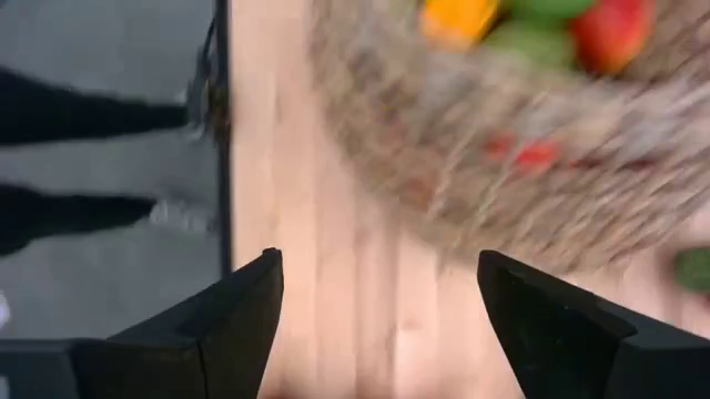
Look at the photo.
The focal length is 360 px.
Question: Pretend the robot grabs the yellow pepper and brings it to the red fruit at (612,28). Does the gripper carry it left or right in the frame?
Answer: Right

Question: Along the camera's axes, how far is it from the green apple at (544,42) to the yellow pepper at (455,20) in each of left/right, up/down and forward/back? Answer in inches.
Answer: Left 2.8 in, up 0.9 in and forward 0.3 in

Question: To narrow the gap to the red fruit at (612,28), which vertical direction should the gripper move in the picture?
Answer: Up

